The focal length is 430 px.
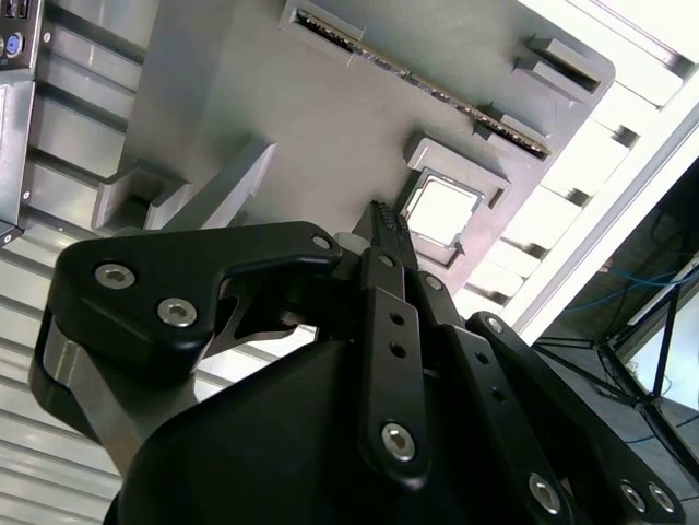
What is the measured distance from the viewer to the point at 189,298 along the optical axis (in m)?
0.077

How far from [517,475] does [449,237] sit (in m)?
0.188

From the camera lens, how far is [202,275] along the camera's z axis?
0.277ft

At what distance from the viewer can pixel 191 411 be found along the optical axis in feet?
0.209

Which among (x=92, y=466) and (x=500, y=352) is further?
(x=92, y=466)

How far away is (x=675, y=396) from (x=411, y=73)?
1522 mm

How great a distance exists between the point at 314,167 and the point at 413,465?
0.200 m

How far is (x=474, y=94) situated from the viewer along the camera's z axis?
8.73 inches

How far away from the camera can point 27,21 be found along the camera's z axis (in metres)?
0.201

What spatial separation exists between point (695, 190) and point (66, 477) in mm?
1306

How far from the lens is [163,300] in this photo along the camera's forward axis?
7.5 centimetres

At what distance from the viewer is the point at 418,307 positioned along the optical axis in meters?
0.118

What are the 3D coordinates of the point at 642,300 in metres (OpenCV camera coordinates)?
(0.819, 0.112, 1.191)

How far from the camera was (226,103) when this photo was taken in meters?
0.228

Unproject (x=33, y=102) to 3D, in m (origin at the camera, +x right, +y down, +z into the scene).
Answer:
(-0.170, -0.085, 0.230)

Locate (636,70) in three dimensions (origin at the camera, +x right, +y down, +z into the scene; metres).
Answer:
(0.149, -0.098, 0.221)

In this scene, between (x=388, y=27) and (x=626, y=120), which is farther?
(x=626, y=120)

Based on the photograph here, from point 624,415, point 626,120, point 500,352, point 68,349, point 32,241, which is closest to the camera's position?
point 68,349

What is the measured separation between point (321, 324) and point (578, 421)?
0.064 meters

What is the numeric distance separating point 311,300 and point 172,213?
16.2cm

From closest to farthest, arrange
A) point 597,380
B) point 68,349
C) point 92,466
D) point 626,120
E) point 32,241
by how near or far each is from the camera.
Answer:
point 68,349 → point 626,120 → point 32,241 → point 92,466 → point 597,380

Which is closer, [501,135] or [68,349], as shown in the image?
[68,349]

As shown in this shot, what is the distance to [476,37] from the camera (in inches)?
8.25
